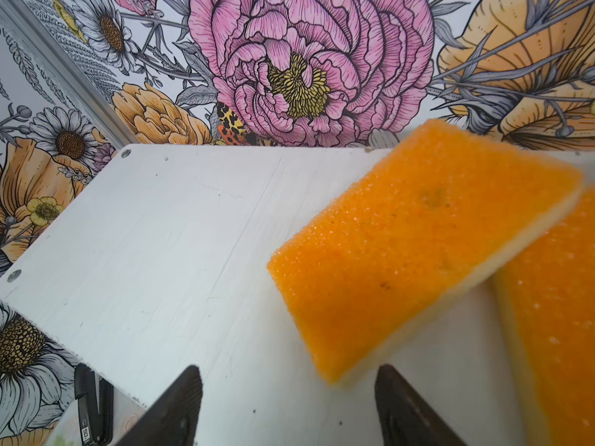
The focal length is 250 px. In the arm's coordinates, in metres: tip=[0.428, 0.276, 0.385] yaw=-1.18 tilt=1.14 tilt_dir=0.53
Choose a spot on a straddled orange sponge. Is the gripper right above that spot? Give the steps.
Straddled orange sponge: at (460, 197)
Spot straight below the gripper: (303, 389)
Offset right in the image ~ 0.083 m
Offset up in the image ~ 0.062 m
Image right, in the arm's axes = (cos(yaw), sin(yaw)) = (cos(-1.18), sin(-1.18)) = (0.381, -0.925)
Image up, in the arm's axes = (-sin(yaw), cos(yaw)) = (0.925, 0.381)
Move = offset right * image right + offset up * image up = 0.083 * (0.381, -0.925) + 0.062 * (0.925, 0.381) = (0.089, -0.053) m
Target = tip + move = (0.428, 0.276) + (0.089, -0.053) = (0.517, 0.223) m
Distance to move = sqrt(0.089**2 + (-0.053)**2) = 0.104 m
Lined up (within 0.02 m)? 0.104 >= 0.02, so no
